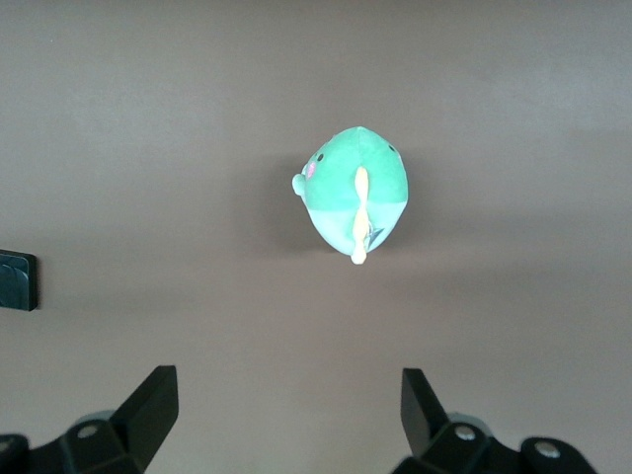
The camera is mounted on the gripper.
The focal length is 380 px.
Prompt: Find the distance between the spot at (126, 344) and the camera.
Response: 581 mm, roughly.

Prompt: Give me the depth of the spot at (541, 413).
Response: Depth: 592 mm.

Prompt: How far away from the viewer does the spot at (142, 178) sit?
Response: 527 mm, roughly.

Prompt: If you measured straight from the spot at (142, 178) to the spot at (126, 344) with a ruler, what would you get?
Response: Best guess: 256 mm.

